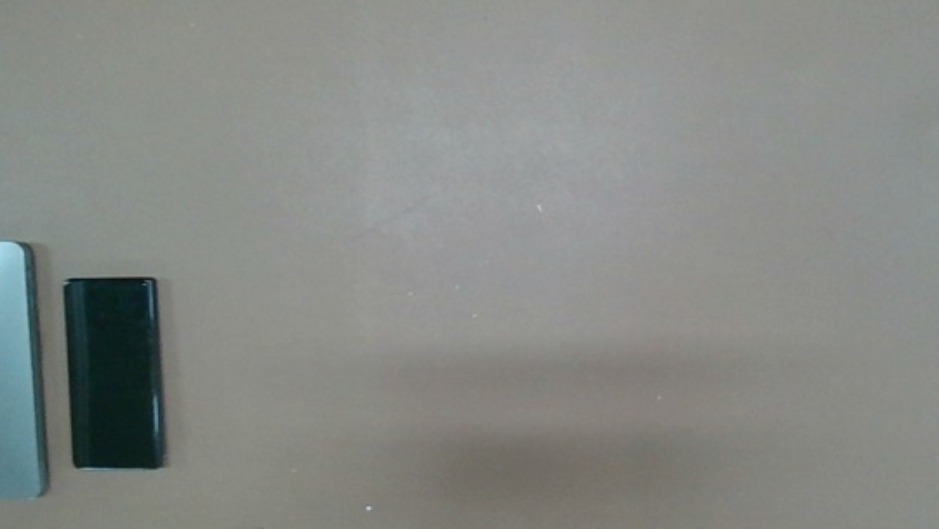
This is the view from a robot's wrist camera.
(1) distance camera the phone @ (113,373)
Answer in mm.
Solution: 543 millimeters
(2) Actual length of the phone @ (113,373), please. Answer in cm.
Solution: 15.6 centimeters
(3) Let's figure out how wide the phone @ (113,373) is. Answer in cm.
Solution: 7.6 centimeters
